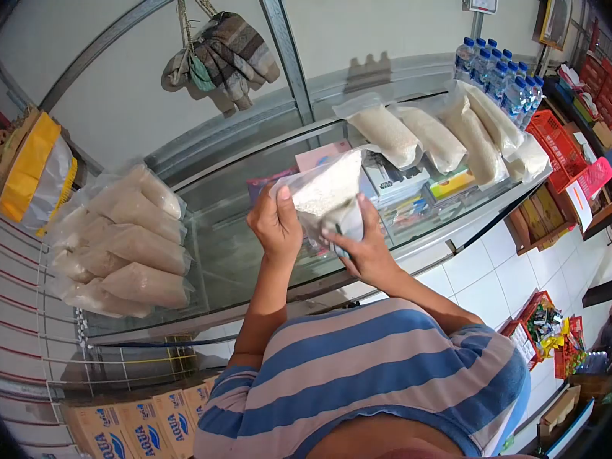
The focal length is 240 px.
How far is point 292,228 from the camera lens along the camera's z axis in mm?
308

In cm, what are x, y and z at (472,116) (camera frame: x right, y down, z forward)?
(38.2, -25.0, 38.7)

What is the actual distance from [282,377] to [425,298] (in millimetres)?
285

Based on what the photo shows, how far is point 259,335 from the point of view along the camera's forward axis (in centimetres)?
37.9

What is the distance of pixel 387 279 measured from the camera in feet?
1.274

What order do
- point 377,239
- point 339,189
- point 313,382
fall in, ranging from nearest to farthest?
point 313,382
point 339,189
point 377,239

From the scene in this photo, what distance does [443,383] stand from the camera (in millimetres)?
171

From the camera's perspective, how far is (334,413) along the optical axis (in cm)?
18.2

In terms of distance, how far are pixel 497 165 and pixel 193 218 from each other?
0.917m

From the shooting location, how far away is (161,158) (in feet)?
3.552

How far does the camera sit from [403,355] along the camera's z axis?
8.74 inches

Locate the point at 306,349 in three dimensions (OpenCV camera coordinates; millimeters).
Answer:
(1, 158, 281)

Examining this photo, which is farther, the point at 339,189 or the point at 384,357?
the point at 339,189

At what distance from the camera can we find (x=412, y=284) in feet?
1.308

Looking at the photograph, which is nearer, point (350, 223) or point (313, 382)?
point (313, 382)

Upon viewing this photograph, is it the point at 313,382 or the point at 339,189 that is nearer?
the point at 313,382

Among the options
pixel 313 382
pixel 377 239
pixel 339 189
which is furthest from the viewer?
pixel 377 239

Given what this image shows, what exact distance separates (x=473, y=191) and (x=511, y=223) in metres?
1.205

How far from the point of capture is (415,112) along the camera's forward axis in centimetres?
51.1

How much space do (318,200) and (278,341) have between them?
0.695 feet

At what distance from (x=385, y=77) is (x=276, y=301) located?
1255mm

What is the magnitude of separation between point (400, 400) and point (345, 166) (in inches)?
11.71

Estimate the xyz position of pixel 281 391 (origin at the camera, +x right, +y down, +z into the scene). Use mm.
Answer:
(-27, 189, 224)
